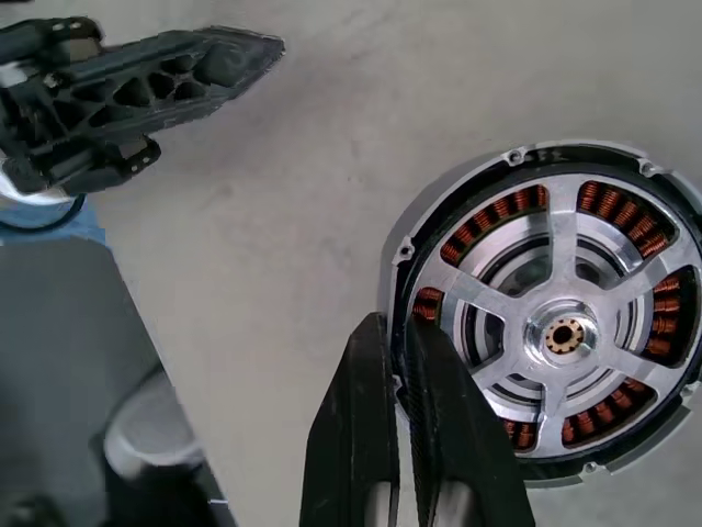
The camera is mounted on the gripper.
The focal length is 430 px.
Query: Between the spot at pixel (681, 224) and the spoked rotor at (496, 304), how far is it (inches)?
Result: 1.6
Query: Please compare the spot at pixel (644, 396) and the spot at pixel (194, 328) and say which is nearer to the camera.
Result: spot at pixel (644, 396)
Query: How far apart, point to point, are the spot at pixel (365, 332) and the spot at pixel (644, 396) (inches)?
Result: 2.7
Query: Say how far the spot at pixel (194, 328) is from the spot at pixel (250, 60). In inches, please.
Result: 5.4
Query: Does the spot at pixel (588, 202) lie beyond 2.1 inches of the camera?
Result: yes
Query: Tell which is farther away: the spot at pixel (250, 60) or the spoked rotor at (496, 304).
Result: spot at pixel (250, 60)
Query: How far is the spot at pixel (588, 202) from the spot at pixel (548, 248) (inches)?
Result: 0.5
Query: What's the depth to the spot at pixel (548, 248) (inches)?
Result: 3.6
